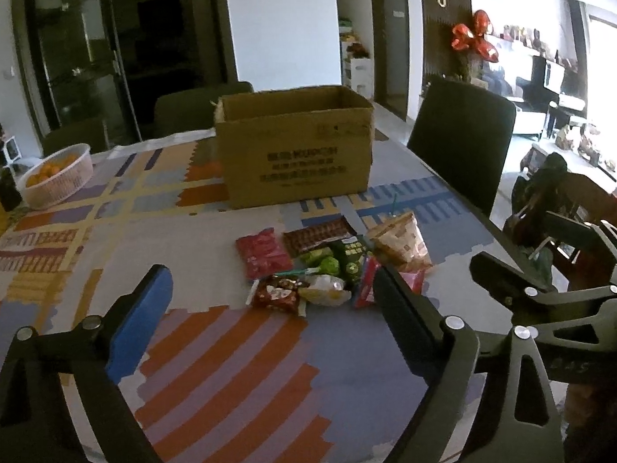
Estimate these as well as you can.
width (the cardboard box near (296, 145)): 22.7 centimeters.
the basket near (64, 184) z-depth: 53.0 centimeters.
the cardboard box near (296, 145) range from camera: 37.9 centimeters.
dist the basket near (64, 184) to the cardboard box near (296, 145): 57.6 centimeters.
